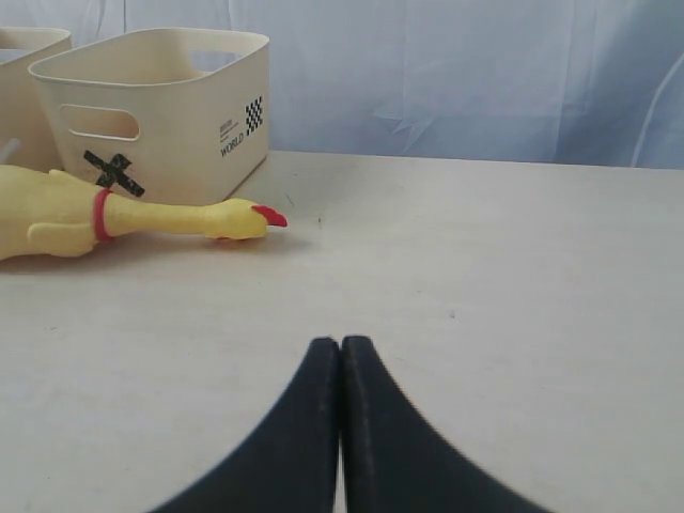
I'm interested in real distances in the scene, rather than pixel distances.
Based on this photo, what's the distance between pixel (x=330, y=45) and pixel (x=560, y=433)?
=> ~59.4 centimeters
I want to know how far pixel (x=330, y=45) is from the camera.
=> ~74.9 centimeters
Guess how far pixel (x=292, y=205) is from the lens.
=> ~57.6 centimeters
Where along the depth axis is pixel (x=150, y=55), counting from the camera?
=> ~66.1 centimeters
For this photo, is pixel (x=82, y=293) or pixel (x=465, y=384) closer to the camera?
=> Pixel (x=465, y=384)
